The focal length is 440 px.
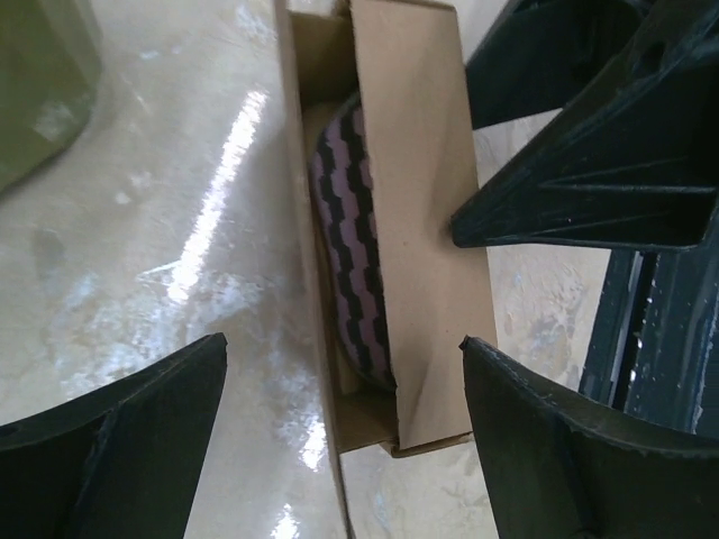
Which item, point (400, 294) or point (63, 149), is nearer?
point (400, 294)

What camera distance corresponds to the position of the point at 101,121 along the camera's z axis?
0.223 meters

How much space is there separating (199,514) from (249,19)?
273mm

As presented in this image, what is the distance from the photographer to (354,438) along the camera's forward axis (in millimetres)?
174

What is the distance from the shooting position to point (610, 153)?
0.133m

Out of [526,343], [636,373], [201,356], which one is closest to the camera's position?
[201,356]

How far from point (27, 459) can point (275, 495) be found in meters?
0.202

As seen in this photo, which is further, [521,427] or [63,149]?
[63,149]

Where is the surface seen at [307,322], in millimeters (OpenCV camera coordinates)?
(-34, 28, 249)

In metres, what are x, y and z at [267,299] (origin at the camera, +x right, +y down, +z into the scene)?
(-0.055, 0.014, 0.243)

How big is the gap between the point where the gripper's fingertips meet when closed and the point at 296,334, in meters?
0.104

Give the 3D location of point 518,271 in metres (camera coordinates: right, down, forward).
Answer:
(0.101, -0.001, 0.293)

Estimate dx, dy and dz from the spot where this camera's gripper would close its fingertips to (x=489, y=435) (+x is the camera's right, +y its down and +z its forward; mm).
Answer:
(41, 19, -31)

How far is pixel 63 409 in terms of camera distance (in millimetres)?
85

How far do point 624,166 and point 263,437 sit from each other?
0.691ft

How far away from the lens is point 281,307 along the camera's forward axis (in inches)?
9.64

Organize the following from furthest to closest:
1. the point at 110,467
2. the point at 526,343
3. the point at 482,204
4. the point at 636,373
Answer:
the point at 636,373 → the point at 526,343 → the point at 482,204 → the point at 110,467

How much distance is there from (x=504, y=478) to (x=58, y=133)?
0.703ft

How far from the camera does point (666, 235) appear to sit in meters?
0.143

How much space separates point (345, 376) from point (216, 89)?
0.174 metres

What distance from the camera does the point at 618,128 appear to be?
12.7 centimetres

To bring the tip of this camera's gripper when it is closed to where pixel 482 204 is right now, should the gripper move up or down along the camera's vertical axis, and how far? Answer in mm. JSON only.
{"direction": "up", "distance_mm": 48}

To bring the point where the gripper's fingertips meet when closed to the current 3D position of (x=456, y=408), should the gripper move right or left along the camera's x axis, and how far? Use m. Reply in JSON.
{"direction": "right", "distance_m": 0.043}

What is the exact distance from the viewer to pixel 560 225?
0.154 m

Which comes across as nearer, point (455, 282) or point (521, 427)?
point (521, 427)

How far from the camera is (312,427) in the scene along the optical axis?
247 mm

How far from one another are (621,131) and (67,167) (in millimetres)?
242
